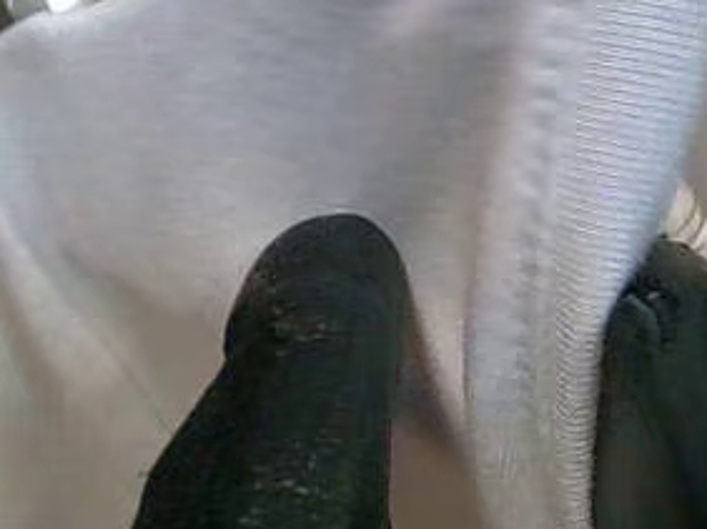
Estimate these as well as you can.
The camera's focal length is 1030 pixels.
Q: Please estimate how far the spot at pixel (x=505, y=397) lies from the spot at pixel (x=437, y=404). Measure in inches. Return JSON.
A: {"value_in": 0.5}
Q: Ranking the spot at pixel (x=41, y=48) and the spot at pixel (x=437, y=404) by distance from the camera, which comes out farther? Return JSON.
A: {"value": "spot at pixel (x=41, y=48)"}
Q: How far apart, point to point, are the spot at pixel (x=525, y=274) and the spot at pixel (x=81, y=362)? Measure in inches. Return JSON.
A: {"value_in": 3.2}
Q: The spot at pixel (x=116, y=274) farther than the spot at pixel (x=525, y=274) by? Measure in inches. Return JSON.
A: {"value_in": 2.0}
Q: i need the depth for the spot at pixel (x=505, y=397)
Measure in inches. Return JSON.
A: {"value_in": 3.3}
